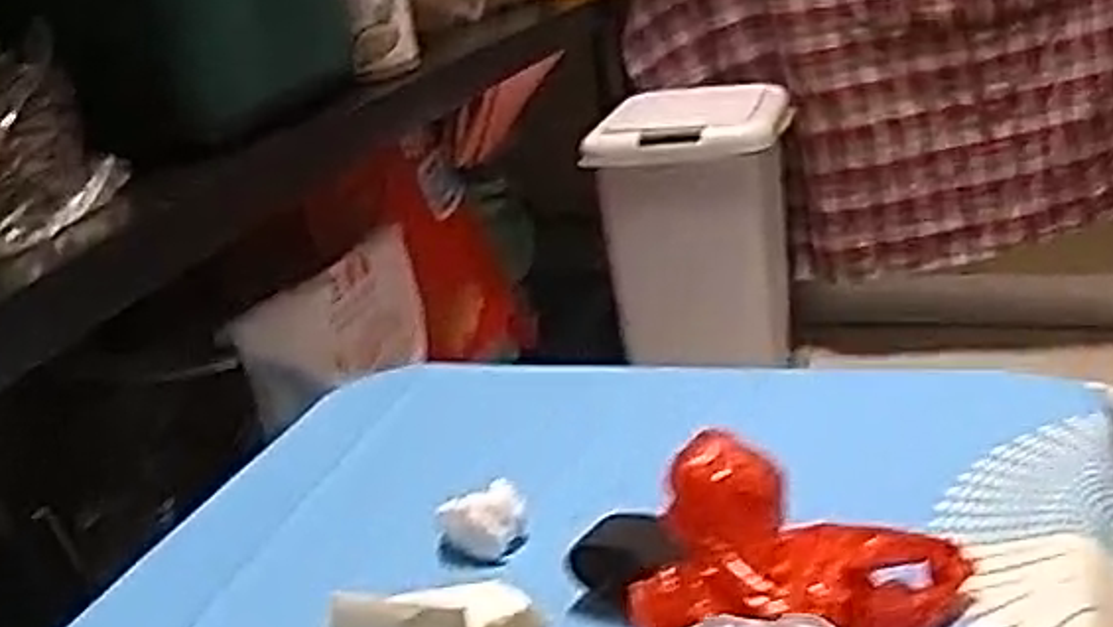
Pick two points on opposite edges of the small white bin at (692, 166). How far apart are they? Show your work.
True size ≈ 18.4 cm
Edges: (605, 225), (785, 225)
Apparent size = 785 - 605 = 180 px
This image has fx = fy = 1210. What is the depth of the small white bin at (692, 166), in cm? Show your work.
Distance = focal length · true size / apparent size = 1210 · 18.4 / 180 = 123.7 cm
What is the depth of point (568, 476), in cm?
61.8
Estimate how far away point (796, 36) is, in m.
1.316
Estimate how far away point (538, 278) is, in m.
1.450
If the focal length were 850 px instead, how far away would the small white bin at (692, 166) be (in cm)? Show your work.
Distance = focal length · true size / apparent size = 850 · 18.4 / 180 = 86.9 cm
